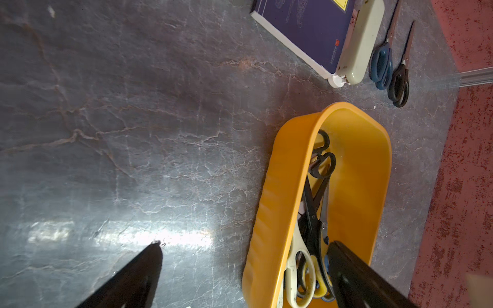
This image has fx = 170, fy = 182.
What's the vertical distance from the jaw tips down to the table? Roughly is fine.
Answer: 9 cm
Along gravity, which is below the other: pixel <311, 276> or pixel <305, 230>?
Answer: Pixel <305, 230>
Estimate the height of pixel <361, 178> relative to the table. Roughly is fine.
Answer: 4 cm
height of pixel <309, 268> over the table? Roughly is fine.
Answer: 4 cm
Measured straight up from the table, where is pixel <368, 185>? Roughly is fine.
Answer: 5 cm
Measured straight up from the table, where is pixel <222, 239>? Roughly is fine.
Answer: 0 cm
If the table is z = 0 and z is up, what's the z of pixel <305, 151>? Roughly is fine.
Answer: 6 cm
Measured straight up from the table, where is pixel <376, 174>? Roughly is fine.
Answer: 5 cm
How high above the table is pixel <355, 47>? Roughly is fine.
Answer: 3 cm
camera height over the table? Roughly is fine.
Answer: 17 cm
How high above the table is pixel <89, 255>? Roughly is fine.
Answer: 0 cm
